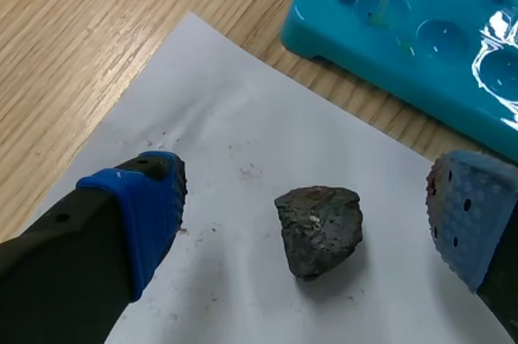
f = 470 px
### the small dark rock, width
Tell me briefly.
About 2.1 cm, judging by the image.

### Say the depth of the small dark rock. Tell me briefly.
12.4 cm or so.

